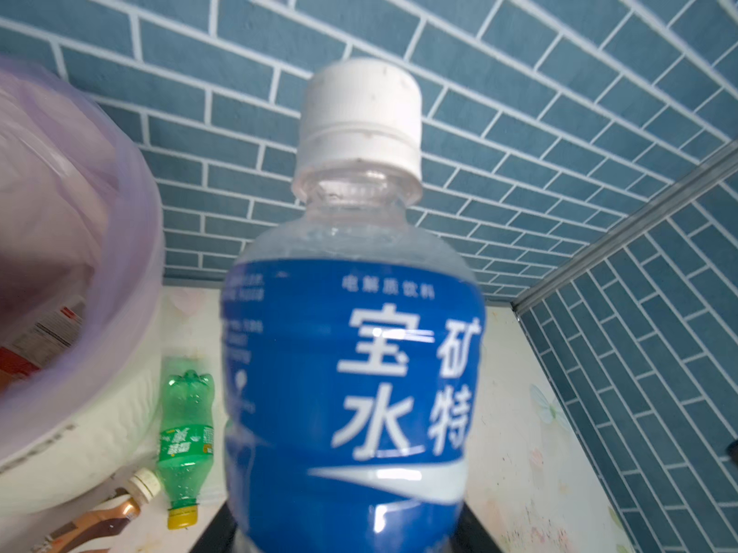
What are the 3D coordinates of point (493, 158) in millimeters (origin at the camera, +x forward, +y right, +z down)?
(499, 182, -162)

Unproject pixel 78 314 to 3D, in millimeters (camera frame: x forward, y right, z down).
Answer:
(301, -312, 37)

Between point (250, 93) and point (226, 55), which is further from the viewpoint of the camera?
point (250, 93)

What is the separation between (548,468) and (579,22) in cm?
67.3

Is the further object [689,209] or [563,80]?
[689,209]

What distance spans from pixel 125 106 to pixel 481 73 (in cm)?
39.1

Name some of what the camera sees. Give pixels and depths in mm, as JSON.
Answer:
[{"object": "lilac bag", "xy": [52, 215], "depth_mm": 282}]

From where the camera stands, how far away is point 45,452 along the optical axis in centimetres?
16.0

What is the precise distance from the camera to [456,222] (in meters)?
0.59

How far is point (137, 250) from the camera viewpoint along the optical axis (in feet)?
0.57

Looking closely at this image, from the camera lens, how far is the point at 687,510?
0.61 meters

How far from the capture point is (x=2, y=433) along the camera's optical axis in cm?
11.8

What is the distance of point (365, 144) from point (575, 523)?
2.590 feet

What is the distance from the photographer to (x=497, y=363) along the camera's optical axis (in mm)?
737

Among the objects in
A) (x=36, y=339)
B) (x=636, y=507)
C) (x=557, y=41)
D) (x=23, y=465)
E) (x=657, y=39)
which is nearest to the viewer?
(x=23, y=465)

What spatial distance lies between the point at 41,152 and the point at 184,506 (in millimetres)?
345

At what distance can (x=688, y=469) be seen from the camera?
618 mm

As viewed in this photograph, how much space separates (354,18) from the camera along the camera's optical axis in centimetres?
31.5
